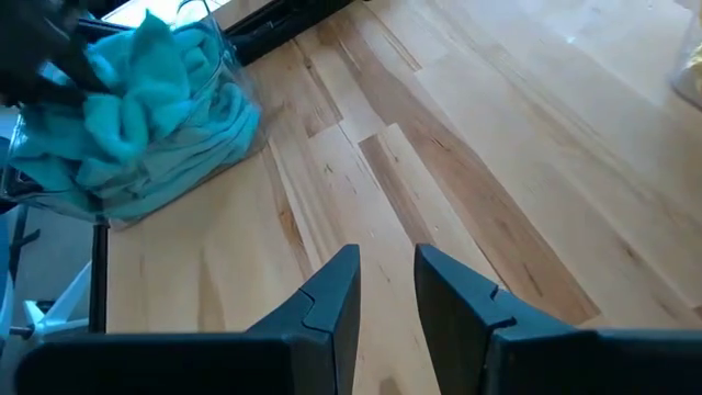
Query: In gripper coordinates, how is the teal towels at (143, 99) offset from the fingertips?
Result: 8.1 in left; 1.1 in up; 9.2 in forward
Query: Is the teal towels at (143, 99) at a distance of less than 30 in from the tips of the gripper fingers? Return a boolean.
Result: true
